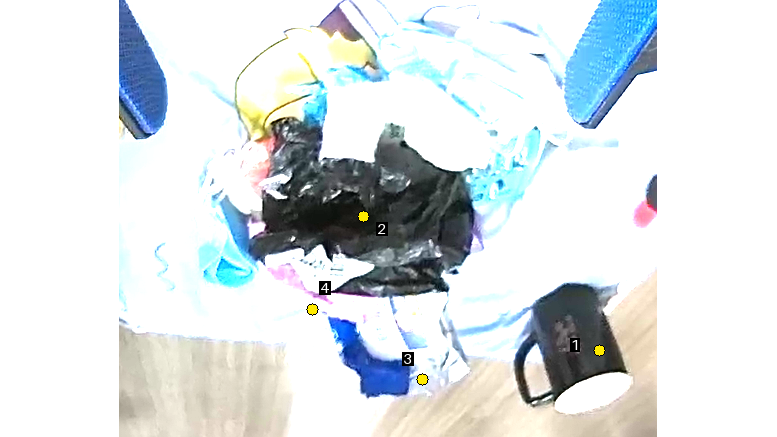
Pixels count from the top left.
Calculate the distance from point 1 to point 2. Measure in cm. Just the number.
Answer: 29.8
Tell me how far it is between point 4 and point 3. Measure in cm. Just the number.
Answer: 13.7
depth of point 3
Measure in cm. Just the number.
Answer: 39.0
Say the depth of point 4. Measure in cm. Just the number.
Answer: 47.4
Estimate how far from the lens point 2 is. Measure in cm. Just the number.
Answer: 29.4
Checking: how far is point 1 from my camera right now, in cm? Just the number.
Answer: 44.8
